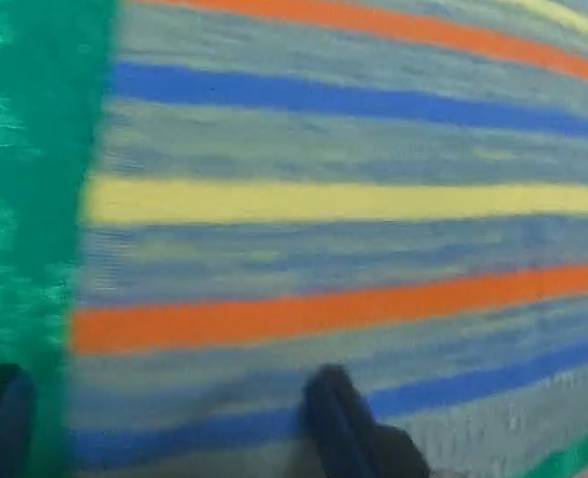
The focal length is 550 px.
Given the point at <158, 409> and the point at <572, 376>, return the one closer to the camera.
The point at <158, 409>.
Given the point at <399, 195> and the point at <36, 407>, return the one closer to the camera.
The point at <36, 407>.
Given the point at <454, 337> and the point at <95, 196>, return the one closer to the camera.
The point at <95, 196>.
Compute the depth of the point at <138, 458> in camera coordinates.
Approximately 9.9 centimeters.
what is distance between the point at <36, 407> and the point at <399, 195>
Approximately 9.4 centimeters.
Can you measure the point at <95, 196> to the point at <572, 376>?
Approximately 14.2 centimeters.
